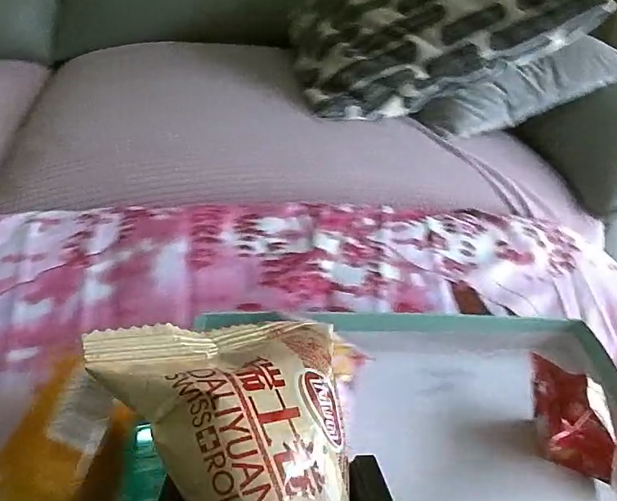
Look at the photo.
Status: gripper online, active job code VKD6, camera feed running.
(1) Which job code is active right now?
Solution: VKD6
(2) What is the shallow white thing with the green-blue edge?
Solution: It is a tray.
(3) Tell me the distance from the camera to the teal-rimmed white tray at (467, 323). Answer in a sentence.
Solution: It's roughly 12.8 inches from the lens.
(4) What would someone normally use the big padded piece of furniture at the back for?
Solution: It is a sofa, normally used for sitting or lounging on.
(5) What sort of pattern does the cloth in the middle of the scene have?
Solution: A pink, red and white floral-looking print
